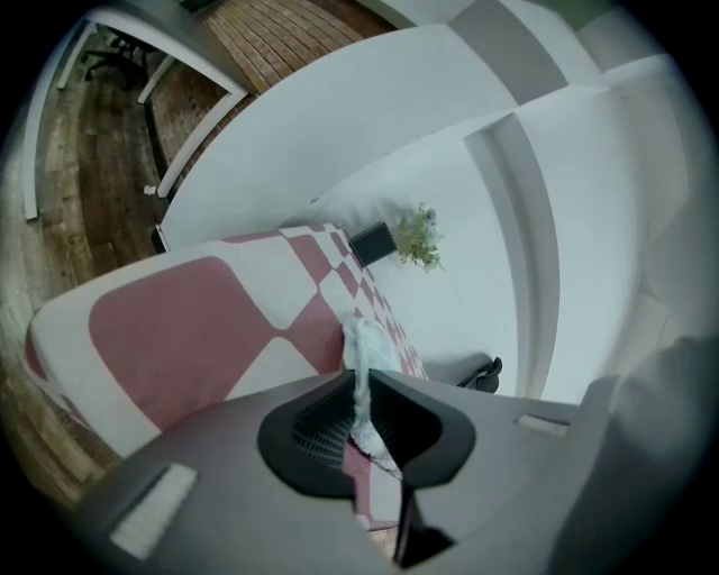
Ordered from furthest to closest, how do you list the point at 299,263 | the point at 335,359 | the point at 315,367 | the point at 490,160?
the point at 490,160
the point at 299,263
the point at 335,359
the point at 315,367

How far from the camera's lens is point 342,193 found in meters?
0.565

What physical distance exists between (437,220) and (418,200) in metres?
0.105

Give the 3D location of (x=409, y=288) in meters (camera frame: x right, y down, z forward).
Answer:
(0.214, 0.002, 0.686)

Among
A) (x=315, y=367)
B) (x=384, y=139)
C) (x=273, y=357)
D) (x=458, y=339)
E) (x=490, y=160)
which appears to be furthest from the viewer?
(x=458, y=339)

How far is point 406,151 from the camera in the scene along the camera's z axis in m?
0.496

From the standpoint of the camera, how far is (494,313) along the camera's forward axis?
2.315 feet

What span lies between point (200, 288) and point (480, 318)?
95.5 centimetres

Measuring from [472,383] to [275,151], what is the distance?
1.233 m

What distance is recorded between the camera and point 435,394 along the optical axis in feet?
0.229

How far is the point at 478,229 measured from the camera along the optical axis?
0.578 metres

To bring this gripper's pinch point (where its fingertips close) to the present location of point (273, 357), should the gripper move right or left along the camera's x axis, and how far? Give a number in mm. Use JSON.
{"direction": "left", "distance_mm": 61}

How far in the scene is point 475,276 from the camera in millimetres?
649

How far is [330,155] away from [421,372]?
31.76 inches

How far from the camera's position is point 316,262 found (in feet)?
0.726

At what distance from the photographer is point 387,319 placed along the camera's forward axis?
0.473m

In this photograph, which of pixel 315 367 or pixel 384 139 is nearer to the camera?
pixel 315 367

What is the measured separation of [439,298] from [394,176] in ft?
1.714

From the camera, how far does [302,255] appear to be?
19.5cm

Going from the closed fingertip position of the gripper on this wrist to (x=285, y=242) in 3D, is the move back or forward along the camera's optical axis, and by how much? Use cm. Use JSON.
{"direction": "forward", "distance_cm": 6.2}

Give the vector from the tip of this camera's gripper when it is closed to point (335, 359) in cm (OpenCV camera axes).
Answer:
(-3.0, 1.6, 4.4)

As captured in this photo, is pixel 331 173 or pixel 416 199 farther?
pixel 416 199

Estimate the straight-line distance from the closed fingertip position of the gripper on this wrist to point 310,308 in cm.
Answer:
8.0

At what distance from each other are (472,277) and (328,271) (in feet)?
2.211

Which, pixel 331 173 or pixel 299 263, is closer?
pixel 299 263

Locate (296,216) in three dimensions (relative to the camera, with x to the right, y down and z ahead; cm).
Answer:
(-17.9, -20.7, 45.2)

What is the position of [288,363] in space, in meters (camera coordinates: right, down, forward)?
(-0.047, 0.051, 0.103)
